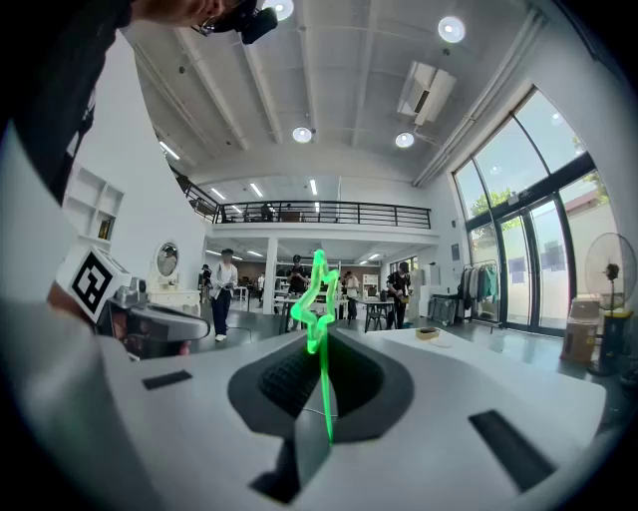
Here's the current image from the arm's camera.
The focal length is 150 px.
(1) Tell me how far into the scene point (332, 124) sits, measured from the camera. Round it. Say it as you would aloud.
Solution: Four hundred thirty-four centimetres
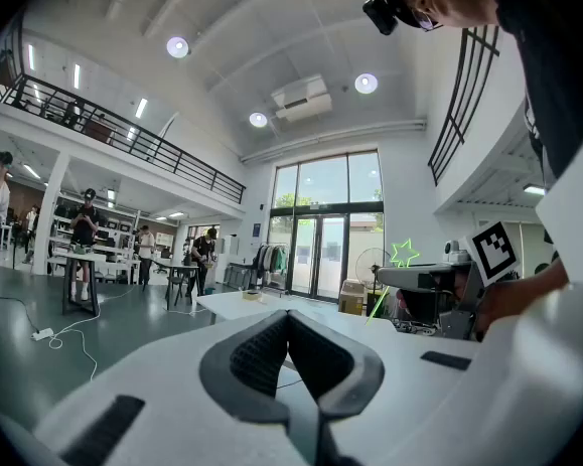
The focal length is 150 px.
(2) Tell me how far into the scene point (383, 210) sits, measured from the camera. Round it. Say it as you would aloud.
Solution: Three hundred eighty centimetres
